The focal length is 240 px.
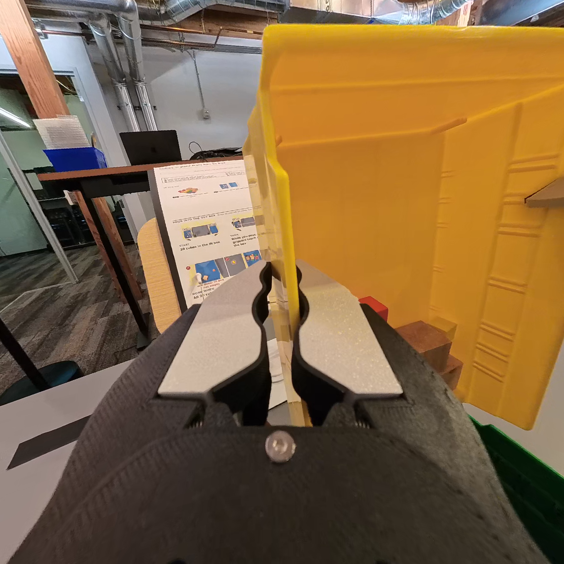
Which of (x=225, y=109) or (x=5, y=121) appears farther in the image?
(x=225, y=109)

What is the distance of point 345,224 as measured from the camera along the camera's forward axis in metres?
0.201

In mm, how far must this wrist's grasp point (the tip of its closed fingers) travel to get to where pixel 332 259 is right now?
78

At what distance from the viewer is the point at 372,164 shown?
0.191m

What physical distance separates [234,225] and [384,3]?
4.401m

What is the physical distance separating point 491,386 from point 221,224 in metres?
0.425

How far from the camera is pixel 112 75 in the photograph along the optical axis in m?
3.030

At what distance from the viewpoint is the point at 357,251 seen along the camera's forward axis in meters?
0.212

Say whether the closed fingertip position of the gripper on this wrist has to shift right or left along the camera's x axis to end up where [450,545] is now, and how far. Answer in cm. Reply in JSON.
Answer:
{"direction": "right", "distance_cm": 2.6}

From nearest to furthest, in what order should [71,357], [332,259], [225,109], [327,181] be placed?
[327,181] → [332,259] → [71,357] → [225,109]

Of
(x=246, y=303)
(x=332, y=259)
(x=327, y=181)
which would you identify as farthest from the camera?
(x=332, y=259)

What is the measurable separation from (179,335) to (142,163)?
1.858m

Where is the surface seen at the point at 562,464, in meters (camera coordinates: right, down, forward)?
(0.343, 0.224, 0.289)

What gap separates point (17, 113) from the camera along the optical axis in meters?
2.694

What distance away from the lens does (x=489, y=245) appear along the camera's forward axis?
0.197 m

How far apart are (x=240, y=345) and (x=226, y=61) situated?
522.8 centimetres

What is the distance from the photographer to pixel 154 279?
37.3cm

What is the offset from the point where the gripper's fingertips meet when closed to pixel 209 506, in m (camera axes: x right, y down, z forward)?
(-0.013, 0.049, -0.102)

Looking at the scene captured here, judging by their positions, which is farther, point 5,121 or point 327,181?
point 5,121

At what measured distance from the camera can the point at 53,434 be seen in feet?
1.370

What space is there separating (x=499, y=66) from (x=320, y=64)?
0.104m

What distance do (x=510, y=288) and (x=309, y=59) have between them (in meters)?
0.221

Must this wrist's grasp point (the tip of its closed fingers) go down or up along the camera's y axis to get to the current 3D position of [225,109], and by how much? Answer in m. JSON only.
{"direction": "up", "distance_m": 2.909}

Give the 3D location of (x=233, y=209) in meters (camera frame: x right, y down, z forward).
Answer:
(-0.093, -0.140, 0.456)

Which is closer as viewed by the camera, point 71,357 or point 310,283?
point 310,283

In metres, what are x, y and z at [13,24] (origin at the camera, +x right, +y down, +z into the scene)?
(-1.843, -1.766, 1.625)

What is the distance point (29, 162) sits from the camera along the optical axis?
2899 millimetres
